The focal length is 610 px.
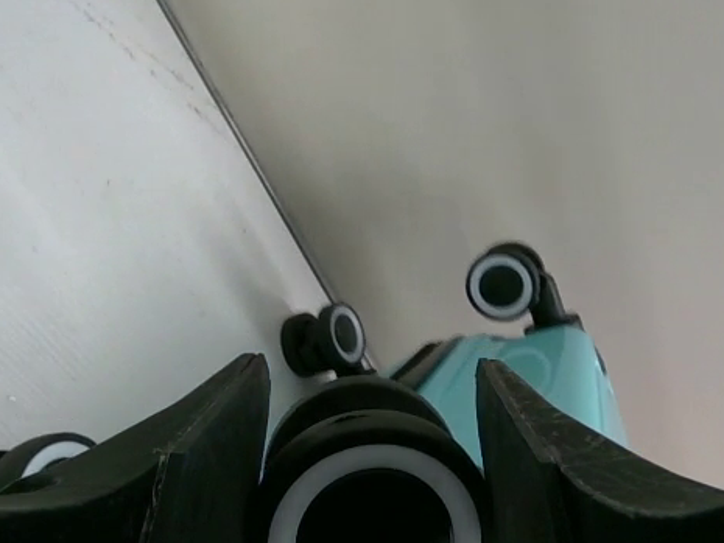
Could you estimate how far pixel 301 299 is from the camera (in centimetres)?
54.5

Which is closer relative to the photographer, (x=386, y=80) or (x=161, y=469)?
(x=161, y=469)

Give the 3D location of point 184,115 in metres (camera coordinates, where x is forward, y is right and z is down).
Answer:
(0.463, -0.130, -0.114)

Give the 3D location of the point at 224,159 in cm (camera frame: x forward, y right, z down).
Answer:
(49.8, -10.8, -8.9)

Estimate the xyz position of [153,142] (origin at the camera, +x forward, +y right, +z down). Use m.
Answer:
(0.421, -0.139, -0.086)

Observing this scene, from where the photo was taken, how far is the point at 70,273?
0.328 meters

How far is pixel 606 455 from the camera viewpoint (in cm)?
8.3

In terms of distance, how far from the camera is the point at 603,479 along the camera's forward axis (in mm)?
72

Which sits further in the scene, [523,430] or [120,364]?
[120,364]

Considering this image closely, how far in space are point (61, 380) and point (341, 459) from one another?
23.6cm

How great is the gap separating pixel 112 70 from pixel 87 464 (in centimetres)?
37.7

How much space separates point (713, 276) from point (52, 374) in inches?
21.55

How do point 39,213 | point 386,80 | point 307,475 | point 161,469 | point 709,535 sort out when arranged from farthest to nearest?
point 386,80, point 39,213, point 307,475, point 161,469, point 709,535

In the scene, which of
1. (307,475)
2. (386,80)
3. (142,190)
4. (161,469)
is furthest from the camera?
(386,80)

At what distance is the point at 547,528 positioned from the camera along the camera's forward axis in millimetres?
81

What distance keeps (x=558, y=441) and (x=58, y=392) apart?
0.907 ft

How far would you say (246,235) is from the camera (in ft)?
1.617

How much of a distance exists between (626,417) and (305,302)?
15.87 inches

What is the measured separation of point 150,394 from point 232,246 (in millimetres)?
150

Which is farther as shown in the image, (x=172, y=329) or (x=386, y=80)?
(x=386, y=80)

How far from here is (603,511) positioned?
0.194 feet

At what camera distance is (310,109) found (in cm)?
53.6

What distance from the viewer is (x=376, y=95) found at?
1.700 feet
